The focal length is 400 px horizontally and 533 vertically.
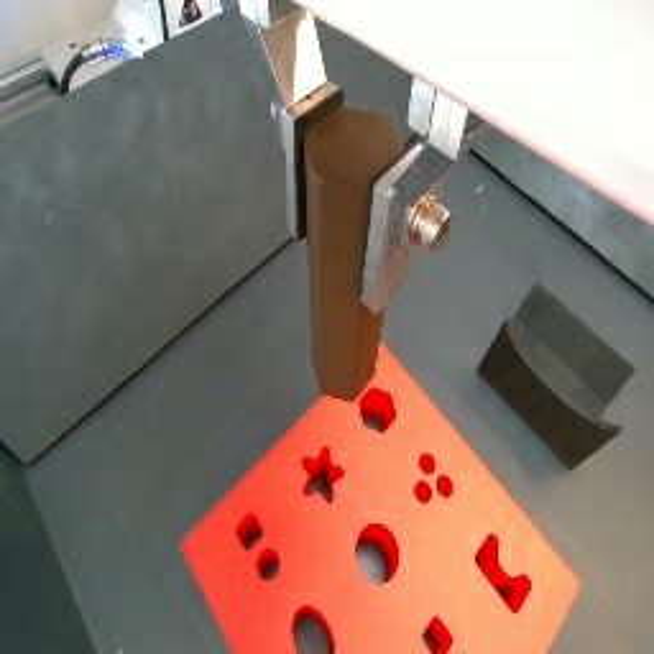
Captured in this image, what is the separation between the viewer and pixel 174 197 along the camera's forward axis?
431 mm

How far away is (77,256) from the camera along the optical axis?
1.259 ft

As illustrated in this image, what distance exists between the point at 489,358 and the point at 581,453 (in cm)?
10.8

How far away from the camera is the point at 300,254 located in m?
0.515

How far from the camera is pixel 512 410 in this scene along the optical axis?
1.424 ft

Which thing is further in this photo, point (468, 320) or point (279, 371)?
point (468, 320)

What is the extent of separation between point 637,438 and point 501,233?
0.785ft

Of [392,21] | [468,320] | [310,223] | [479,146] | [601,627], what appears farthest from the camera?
[479,146]

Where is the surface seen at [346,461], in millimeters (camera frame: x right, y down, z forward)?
(24, 87, 354)

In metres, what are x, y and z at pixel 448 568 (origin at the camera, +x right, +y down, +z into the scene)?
(0.104, 0.144, 0.320)

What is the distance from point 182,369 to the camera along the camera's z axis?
1.444 feet

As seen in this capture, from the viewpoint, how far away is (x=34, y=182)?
1.176 feet

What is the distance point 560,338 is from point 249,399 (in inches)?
14.01

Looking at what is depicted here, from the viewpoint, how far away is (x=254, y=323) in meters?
0.469

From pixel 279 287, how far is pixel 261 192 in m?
0.089

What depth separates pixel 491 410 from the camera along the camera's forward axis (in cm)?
43.3

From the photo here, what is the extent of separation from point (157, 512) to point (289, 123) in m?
0.336

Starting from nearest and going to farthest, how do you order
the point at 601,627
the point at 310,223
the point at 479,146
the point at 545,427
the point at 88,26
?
1. the point at 310,223
2. the point at 601,627
3. the point at 545,427
4. the point at 479,146
5. the point at 88,26

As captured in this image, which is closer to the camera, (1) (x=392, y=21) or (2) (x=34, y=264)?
(1) (x=392, y=21)

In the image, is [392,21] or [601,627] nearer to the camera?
[392,21]

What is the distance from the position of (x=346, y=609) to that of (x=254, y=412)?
6.91 inches

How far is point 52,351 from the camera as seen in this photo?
38.1 centimetres

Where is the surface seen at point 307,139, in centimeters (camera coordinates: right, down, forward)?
(-0.4, -4.8, 13.3)
